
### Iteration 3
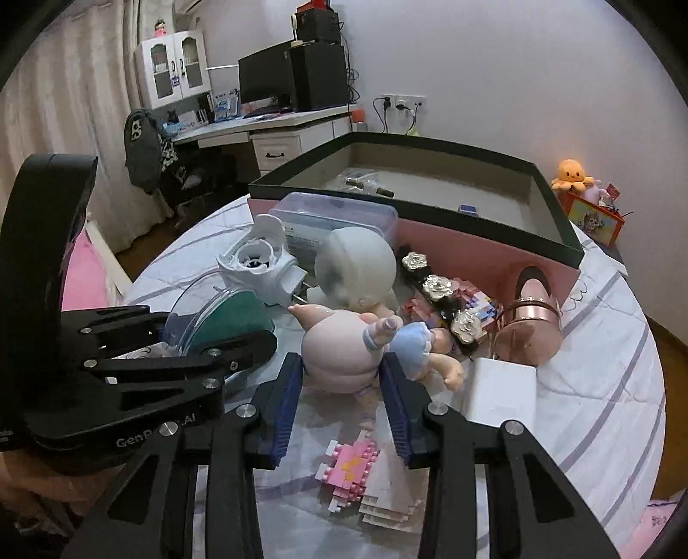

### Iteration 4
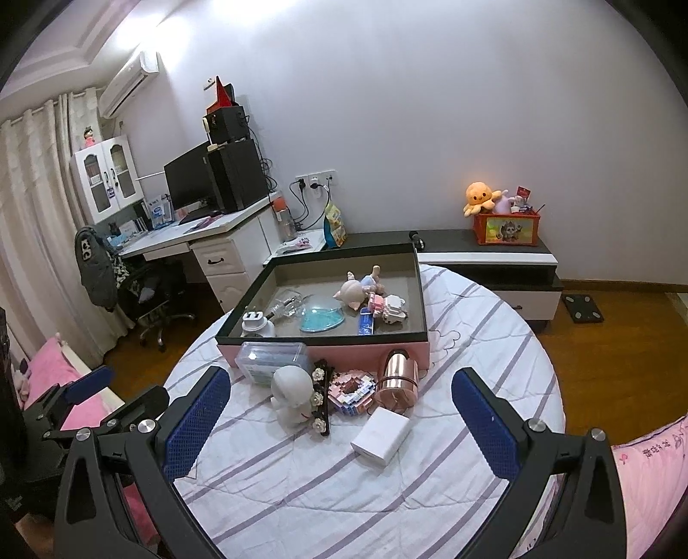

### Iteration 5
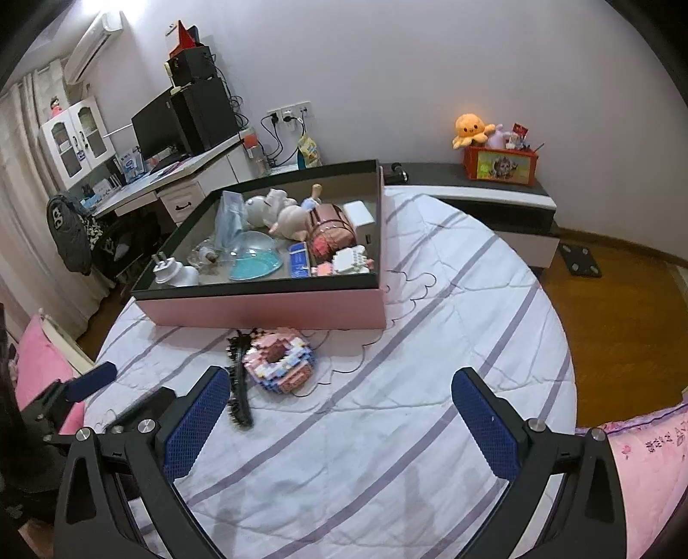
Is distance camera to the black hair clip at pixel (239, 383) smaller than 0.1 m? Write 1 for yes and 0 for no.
0

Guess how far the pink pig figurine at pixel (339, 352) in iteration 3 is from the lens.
approximately 0.104 m

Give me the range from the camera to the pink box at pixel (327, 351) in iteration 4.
approximately 0.305 m

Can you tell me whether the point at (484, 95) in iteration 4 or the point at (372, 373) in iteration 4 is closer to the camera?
the point at (372, 373) in iteration 4

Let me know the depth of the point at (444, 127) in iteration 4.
approximately 1.053 m

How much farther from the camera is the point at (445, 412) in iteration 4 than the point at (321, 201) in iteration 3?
0.064 m

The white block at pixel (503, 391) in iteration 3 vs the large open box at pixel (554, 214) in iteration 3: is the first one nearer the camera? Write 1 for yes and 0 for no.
1

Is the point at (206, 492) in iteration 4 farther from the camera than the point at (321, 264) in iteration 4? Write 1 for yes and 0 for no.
0

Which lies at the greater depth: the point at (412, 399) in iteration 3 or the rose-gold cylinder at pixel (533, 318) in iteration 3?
the rose-gold cylinder at pixel (533, 318) in iteration 3

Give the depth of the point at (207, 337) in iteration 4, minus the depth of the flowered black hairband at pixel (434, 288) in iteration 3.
0.296 m

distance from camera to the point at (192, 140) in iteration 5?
approximately 0.978 m

